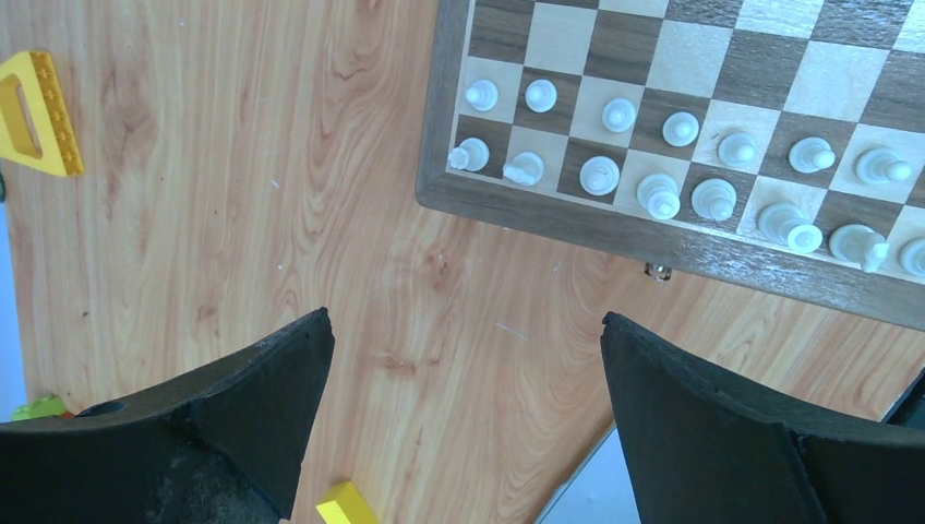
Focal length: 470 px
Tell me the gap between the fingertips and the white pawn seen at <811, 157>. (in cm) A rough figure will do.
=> 17 cm
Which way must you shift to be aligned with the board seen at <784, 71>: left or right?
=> right
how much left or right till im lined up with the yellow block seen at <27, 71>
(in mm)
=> 344 mm to the left
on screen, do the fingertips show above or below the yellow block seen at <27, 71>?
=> below
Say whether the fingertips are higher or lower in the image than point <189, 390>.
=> higher
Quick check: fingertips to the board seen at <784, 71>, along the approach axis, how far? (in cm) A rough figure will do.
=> 12 cm
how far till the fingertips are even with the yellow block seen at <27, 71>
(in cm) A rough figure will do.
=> 27 cm
